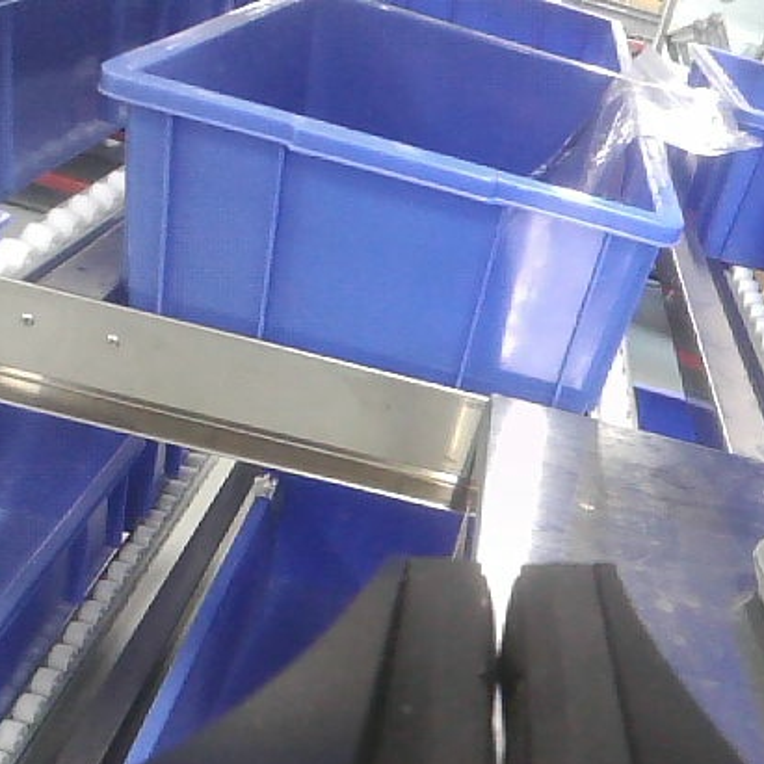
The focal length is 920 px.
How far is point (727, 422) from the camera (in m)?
0.725
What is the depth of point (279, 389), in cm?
58.5
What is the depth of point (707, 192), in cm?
106.5
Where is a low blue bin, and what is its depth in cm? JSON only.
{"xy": [350, 194], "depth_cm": 53.4}
